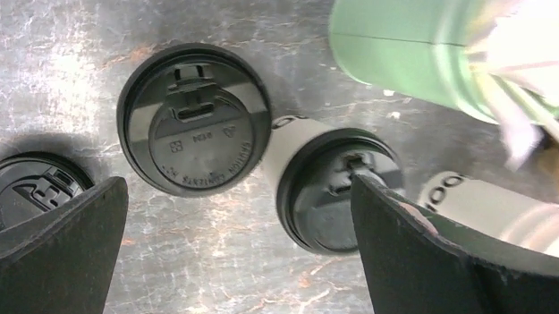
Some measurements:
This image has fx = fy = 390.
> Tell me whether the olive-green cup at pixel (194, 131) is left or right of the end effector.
left
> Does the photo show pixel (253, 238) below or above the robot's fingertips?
Below.
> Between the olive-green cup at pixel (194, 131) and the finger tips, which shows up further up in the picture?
The olive-green cup at pixel (194, 131).
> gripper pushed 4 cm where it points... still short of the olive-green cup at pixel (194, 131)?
Yes.
